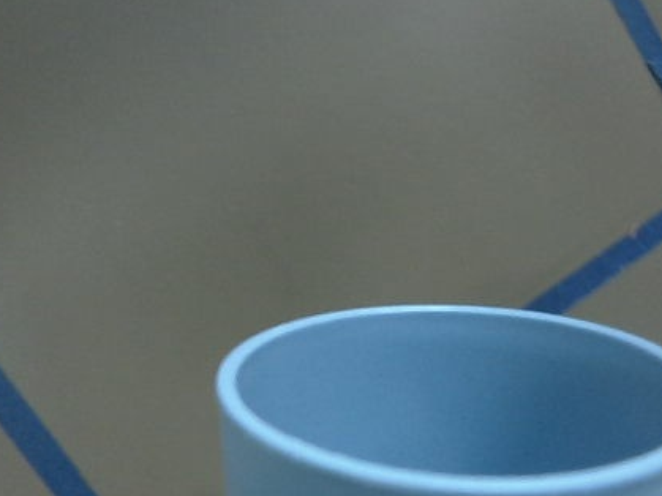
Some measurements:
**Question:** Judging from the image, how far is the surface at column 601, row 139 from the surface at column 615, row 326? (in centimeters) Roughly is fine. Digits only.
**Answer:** 7

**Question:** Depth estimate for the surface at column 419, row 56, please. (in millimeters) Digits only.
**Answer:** 247

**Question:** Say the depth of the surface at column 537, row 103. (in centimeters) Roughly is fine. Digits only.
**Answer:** 25

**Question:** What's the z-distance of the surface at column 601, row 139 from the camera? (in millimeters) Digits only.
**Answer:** 256

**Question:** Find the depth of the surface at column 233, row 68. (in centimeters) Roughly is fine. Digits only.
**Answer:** 24

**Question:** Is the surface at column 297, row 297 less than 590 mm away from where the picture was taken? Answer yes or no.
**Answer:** Yes.

